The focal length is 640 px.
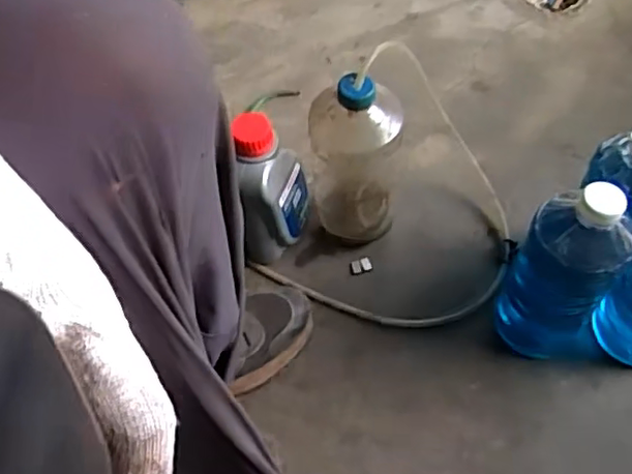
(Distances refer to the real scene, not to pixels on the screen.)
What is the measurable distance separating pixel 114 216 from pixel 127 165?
25 millimetres

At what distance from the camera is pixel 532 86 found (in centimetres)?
99.6

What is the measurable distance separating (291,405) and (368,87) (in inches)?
14.61

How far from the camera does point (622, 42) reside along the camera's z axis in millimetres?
1037

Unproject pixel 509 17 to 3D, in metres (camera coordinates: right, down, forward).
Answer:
(0.327, -0.371, 1.072)

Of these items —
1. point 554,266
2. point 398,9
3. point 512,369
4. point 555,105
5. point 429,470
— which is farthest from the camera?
point 398,9

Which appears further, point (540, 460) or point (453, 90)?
point (453, 90)

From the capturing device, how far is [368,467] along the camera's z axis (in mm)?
690

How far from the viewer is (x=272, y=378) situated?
0.758 metres

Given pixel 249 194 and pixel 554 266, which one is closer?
pixel 554 266

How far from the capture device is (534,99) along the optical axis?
98.5cm

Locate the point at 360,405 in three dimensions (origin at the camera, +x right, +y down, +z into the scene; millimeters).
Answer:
(52, 197, 748)

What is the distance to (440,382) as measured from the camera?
2.460 feet

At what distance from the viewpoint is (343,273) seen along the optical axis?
2.738 ft

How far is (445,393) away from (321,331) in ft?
0.551

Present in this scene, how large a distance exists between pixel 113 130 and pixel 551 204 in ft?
1.580

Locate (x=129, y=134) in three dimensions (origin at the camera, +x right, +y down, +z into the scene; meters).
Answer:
(-0.078, -0.043, 0.275)

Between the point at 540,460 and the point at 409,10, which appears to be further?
the point at 409,10

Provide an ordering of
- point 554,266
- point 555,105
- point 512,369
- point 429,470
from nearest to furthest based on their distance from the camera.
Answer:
point 554,266, point 429,470, point 512,369, point 555,105

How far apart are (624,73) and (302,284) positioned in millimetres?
626

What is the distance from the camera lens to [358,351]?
783 mm

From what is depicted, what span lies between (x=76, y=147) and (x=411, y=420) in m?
0.562

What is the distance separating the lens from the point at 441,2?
110.0 centimetres
